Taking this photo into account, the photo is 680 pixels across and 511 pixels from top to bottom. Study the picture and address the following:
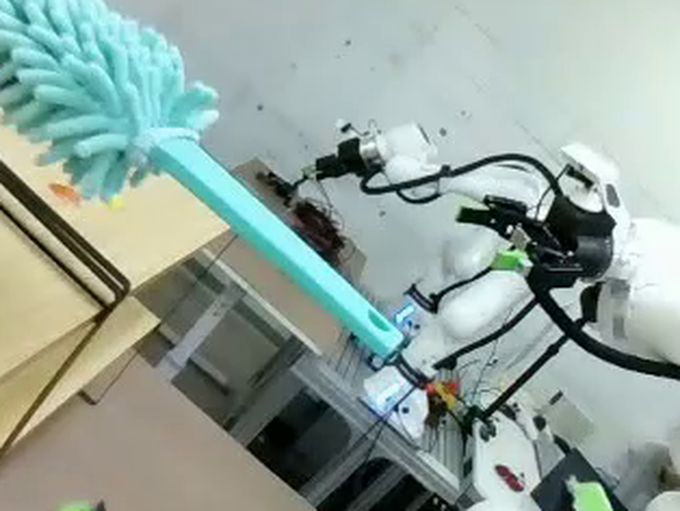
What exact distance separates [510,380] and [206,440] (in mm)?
1763

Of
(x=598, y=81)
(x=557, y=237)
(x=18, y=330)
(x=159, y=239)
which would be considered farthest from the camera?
(x=598, y=81)

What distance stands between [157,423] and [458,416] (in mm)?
1687

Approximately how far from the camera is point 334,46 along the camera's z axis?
349.1cm

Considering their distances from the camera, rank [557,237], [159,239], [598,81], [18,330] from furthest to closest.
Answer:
1. [598,81]
2. [557,237]
3. [159,239]
4. [18,330]

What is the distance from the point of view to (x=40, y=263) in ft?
1.574

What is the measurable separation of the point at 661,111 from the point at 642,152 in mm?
215

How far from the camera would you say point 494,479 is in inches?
87.32

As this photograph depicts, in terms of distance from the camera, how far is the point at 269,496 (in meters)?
1.123

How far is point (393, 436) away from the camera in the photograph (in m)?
2.089

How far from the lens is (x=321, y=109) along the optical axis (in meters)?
3.553

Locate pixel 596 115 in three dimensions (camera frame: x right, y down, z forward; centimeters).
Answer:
(116.8, -65.0, 344.2)

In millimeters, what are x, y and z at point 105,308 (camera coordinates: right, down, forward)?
(-154, 33, 499)

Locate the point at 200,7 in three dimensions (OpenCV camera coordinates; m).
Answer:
(-0.641, -1.152, 3.491)

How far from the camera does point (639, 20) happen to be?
10.853 feet

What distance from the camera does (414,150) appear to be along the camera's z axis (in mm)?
2055

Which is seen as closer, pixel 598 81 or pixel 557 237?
pixel 557 237

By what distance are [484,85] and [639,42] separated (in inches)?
29.76

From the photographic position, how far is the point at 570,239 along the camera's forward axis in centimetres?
86.5

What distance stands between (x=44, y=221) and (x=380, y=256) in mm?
3153

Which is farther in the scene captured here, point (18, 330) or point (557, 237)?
point (557, 237)

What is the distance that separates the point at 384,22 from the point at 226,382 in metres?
1.727
